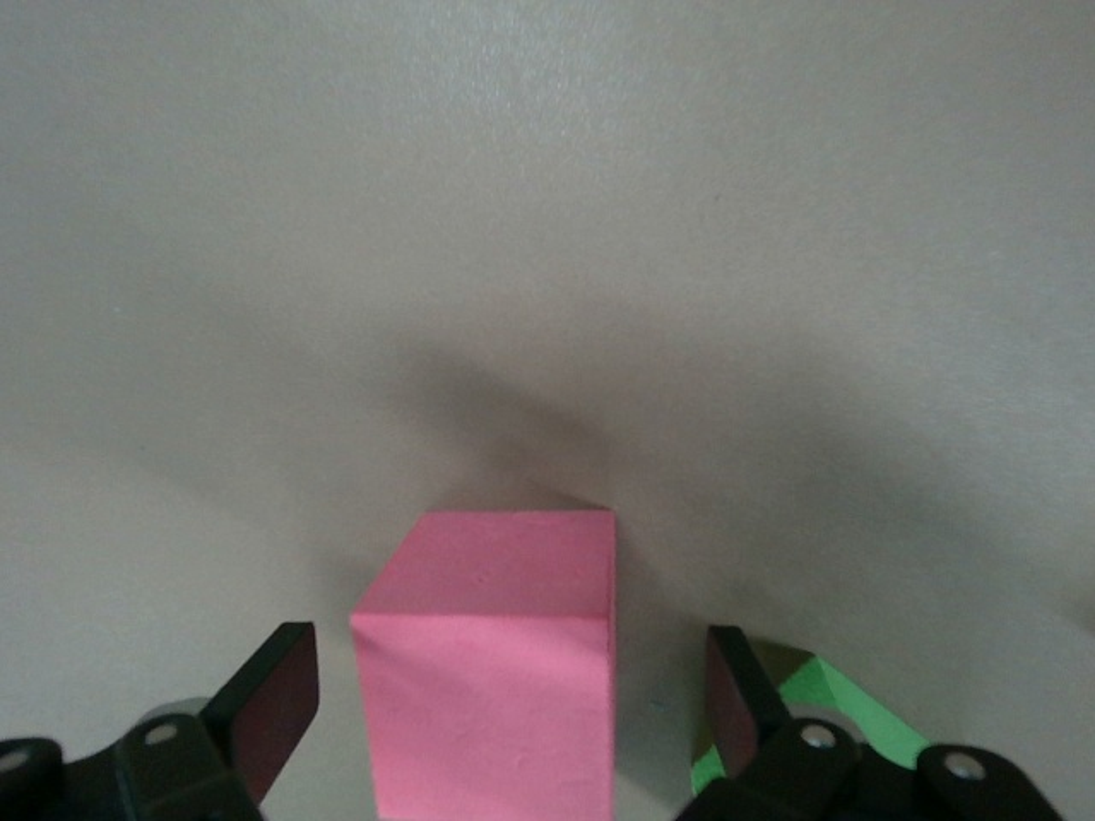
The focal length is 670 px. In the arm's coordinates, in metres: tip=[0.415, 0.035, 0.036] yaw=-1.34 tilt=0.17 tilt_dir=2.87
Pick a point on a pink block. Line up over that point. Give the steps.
Pink block: at (485, 628)
Going straight down, the gripper lands at: (511, 668)
Offset right in the picture ≈ -0.002 m
Offset up in the picture ≈ 0.022 m
Picture right, in the arm's axes = (cos(yaw), sin(yaw)) = (cos(-1.34), sin(-1.34)) = (0.229, -0.973)
Picture up, in the arm's axes = (-sin(yaw), cos(yaw)) = (0.973, 0.229)
Move = offset right * picture right + offset up * picture up = -0.002 * (0.229, -0.973) + 0.022 * (0.973, 0.229) = (0.021, 0.007) m
Target = tip + move = (0.415, 0.035) + (0.021, 0.007) = (0.436, 0.042) m
Distance to move = sqrt(0.021^2 + 0.007^2) = 0.022 m
Already lined up (within 0.02 m)? 0.022 >= 0.02, so no
